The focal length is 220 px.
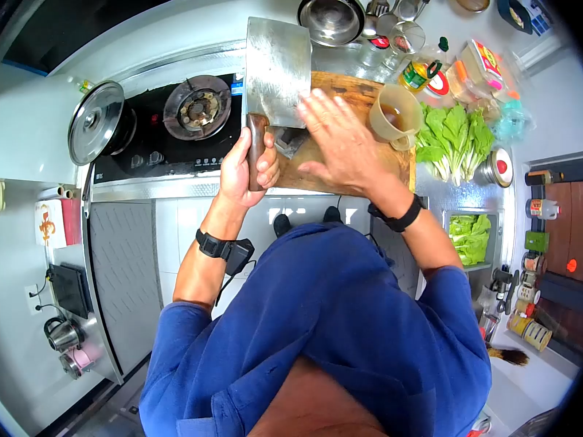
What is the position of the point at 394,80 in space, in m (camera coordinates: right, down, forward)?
(0.404, -0.517, 0.670)

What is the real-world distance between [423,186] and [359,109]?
0.348 m

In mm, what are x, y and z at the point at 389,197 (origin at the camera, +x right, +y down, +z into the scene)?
(161, -34, 340)

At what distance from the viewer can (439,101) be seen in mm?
661

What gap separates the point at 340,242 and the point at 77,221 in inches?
44.58

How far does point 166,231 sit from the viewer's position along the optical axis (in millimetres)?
1532

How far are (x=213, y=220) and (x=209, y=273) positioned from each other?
3.78 inches

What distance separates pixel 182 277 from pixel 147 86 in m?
0.818

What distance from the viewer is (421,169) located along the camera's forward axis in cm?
69.1

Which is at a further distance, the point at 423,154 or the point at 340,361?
the point at 423,154

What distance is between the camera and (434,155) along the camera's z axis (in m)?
0.639

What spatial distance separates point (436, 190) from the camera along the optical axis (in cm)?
68.3

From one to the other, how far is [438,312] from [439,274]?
4.06 inches

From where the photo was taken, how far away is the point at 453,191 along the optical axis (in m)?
0.674

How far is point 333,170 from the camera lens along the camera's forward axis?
0.345 meters

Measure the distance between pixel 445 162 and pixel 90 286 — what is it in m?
1.613

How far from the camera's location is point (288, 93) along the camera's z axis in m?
0.314

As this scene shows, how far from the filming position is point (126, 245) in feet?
3.630

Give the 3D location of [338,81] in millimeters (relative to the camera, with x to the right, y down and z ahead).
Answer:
(163, -448, 629)
